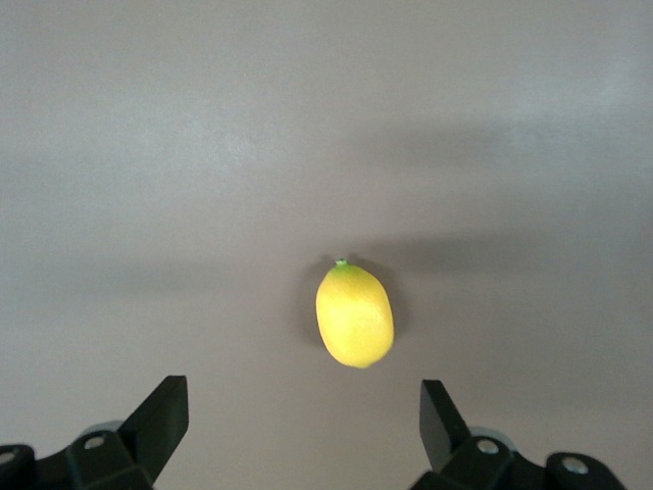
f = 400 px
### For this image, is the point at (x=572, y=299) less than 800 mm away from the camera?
yes

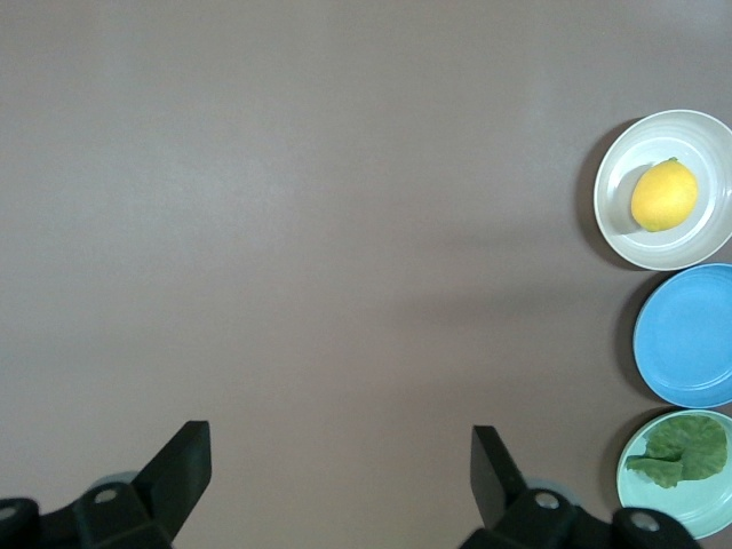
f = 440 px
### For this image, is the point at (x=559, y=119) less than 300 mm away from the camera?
no

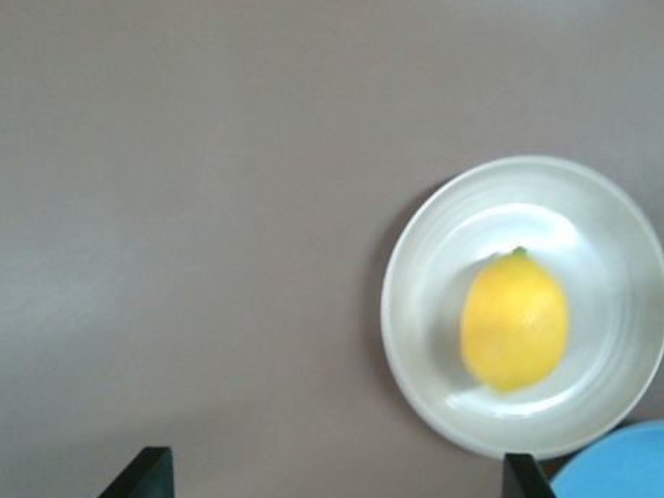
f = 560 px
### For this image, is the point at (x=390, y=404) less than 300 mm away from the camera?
no

